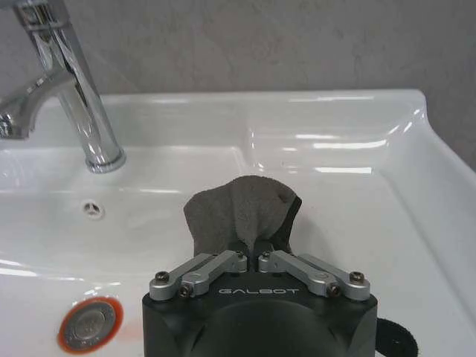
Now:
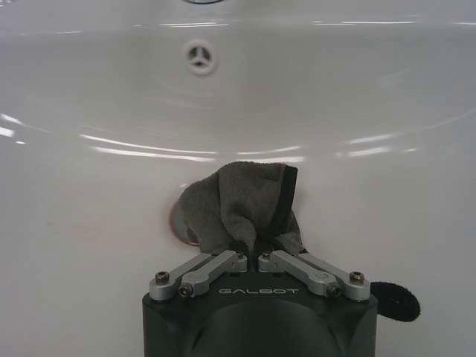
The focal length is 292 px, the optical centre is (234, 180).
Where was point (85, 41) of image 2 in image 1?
[13, 199]
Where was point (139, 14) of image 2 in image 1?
[53, 182]
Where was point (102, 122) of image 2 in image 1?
[23, 251]
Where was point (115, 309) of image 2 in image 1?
out of view
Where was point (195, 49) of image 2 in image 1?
[87, 205]
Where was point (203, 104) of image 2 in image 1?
[96, 239]
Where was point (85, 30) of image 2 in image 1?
[14, 193]
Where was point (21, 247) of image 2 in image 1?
out of view
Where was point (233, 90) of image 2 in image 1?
[115, 230]
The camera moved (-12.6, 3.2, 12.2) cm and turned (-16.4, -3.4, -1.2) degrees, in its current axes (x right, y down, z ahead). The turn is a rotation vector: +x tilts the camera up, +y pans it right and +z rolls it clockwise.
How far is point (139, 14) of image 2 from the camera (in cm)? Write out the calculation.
Match in image 1: (53, 182)
Lens distortion: small
Without the rotation = (53, 182) rotated by (16.4, 3.4, 1.2) degrees = (70, 94)
Disparity in y = 94 - 14 = 80 px
Pixels from centre = 94 - 180 = -86 px
Depth = (focal length * move down - pixels from centre * move ahead) / disparity = (292 * 3.2 - (-86) * 12.2) / 80 = (934.4 - (-1049.2)) / 80 = 1983.6 / 80 = 24.8 cm
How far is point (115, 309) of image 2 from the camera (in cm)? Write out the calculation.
Match in image 1: out of view, so can't triangulate
Depth by eye ~ 23.7 cm
